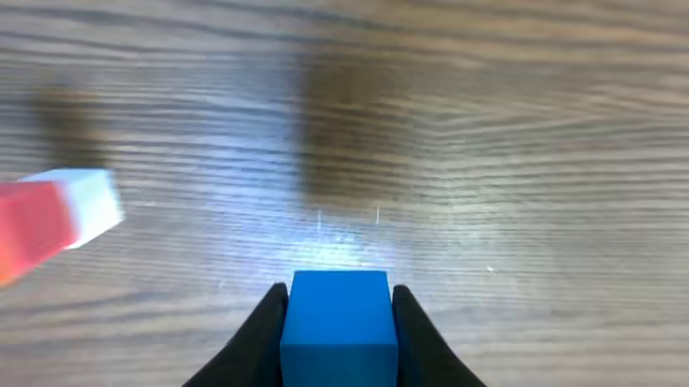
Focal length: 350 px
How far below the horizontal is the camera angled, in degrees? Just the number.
72
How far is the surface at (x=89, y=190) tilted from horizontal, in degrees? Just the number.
88
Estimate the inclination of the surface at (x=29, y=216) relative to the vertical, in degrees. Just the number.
1
